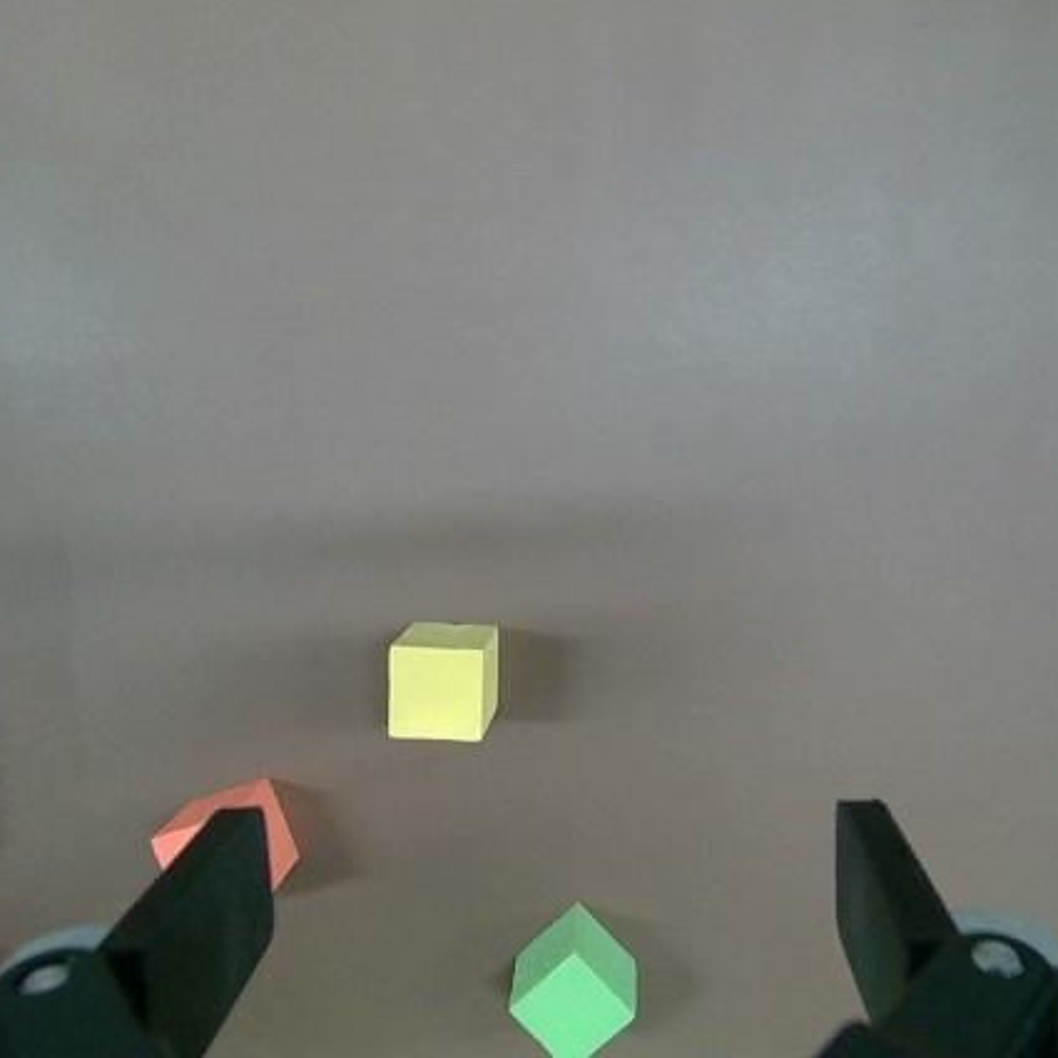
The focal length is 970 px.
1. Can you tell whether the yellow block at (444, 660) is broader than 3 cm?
yes
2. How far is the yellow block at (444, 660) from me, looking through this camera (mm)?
596 mm
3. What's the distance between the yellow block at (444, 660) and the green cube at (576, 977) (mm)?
226 mm
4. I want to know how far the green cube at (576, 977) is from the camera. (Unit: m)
0.619 m
